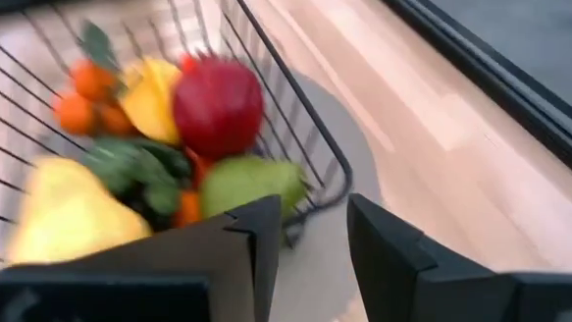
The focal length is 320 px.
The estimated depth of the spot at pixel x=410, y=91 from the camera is 15.6 inches.
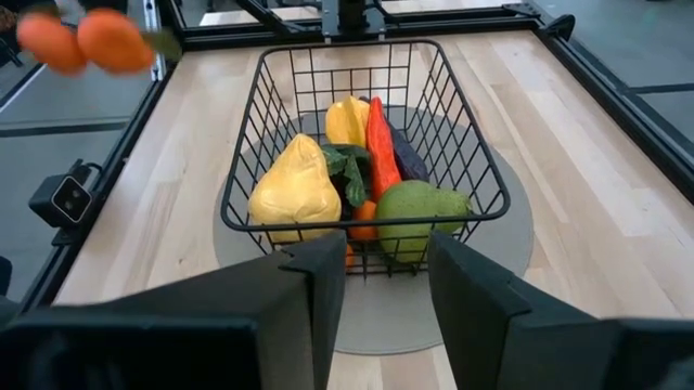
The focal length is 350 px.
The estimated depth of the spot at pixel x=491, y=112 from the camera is 21.3 inches.
